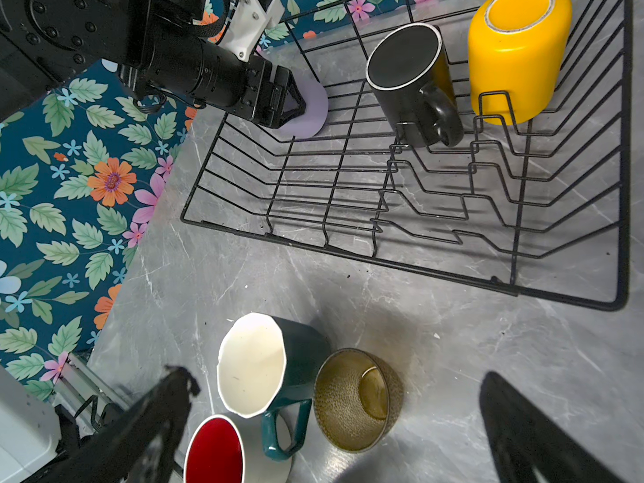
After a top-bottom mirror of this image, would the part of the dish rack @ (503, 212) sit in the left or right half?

right

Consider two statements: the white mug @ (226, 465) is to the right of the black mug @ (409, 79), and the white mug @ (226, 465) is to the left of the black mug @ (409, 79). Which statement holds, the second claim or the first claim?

the second claim

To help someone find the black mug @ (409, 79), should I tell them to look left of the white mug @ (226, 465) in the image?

no

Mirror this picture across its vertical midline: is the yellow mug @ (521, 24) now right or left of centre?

left

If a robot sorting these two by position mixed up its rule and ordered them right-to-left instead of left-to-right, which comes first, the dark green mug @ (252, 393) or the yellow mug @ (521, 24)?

the yellow mug

